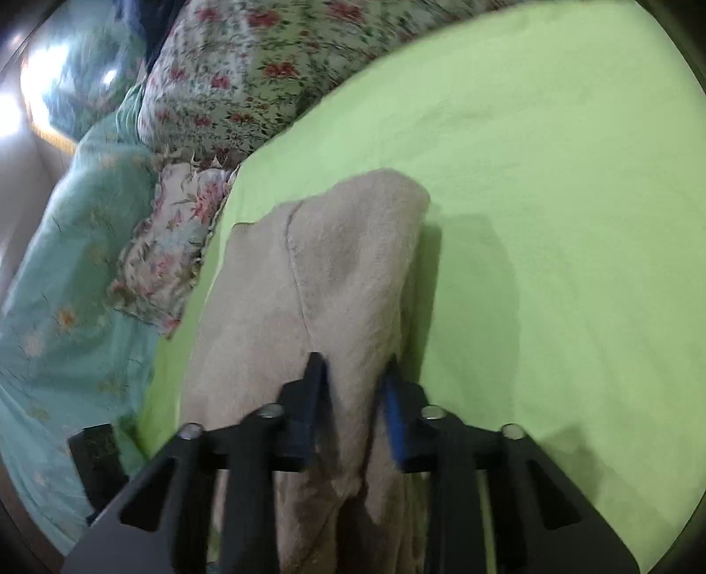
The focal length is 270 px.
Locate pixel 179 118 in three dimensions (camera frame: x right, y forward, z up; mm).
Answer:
(-378, 421, 381)

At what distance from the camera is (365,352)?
0.109m

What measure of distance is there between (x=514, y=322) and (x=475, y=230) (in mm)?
60

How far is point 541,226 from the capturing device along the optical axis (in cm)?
11.7

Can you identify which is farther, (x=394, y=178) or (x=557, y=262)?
(x=394, y=178)

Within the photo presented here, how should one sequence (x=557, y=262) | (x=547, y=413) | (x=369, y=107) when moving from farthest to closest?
(x=369, y=107)
(x=557, y=262)
(x=547, y=413)

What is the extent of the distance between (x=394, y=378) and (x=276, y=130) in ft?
1.688

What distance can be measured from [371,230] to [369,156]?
139mm

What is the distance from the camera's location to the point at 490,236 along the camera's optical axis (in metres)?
0.138

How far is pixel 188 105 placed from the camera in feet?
1.261

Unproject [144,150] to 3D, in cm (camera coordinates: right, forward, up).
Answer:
(-55.2, 49.7, 37.6)

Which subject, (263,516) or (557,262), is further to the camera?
(557,262)

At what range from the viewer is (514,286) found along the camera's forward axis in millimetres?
120

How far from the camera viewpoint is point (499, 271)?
0.129m

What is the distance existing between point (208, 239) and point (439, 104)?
517mm

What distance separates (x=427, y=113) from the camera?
0.200 meters

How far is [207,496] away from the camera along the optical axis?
52 mm

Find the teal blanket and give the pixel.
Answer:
[66, 264]
